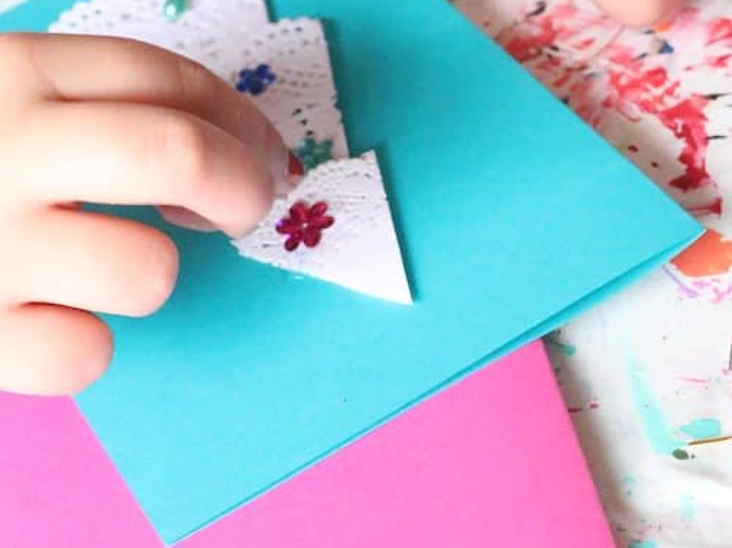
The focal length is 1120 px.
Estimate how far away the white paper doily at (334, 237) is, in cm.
41.8
